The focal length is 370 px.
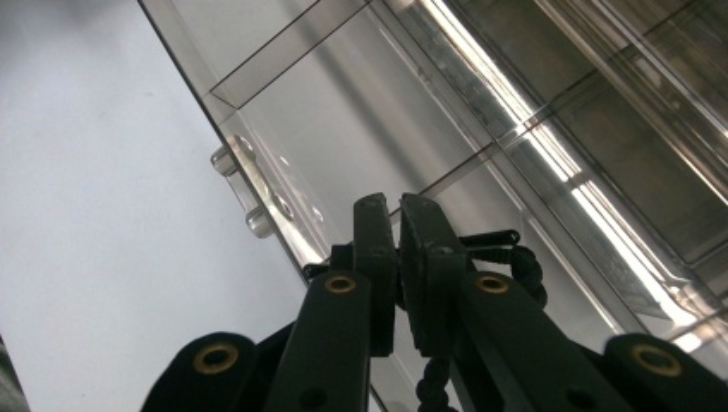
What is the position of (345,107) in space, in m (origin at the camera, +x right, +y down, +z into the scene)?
(-0.010, -0.054, 0.205)

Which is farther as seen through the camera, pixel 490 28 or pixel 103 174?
pixel 103 174

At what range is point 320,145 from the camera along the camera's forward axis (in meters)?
0.205

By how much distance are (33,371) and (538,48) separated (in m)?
0.337

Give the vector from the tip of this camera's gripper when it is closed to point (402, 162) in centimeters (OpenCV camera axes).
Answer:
(1.2, -2.9, 8.3)

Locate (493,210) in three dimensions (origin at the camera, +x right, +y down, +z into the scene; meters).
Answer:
(0.064, 0.002, 0.184)

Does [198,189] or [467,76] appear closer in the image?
[467,76]

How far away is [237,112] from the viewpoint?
8.51 inches

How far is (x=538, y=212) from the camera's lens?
0.176m

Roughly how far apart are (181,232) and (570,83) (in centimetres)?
22.4

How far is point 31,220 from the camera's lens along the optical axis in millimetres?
233

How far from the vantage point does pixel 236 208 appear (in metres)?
0.210

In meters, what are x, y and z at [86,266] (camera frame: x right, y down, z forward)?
(-0.166, 0.037, 0.222)

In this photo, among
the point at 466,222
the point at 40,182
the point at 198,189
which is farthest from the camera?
the point at 40,182

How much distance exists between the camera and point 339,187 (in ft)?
0.657

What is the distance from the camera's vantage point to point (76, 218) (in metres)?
0.228

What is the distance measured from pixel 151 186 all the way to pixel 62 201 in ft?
0.208

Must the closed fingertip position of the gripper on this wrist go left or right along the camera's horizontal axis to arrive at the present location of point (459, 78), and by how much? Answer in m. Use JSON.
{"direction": "right", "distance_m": 0.042}

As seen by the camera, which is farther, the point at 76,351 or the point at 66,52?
the point at 66,52

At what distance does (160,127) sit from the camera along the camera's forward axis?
225mm

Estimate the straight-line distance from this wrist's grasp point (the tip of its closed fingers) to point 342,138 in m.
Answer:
0.103

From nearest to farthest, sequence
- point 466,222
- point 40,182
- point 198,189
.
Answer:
point 466,222, point 198,189, point 40,182

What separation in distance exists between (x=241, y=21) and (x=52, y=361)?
0.232m

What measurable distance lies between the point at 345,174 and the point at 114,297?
0.507 ft

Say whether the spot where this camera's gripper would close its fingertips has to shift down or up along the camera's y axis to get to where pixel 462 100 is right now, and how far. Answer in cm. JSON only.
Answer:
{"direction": "up", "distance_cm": 6.1}

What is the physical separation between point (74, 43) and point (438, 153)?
0.248m

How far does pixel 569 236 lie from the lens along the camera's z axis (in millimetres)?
171
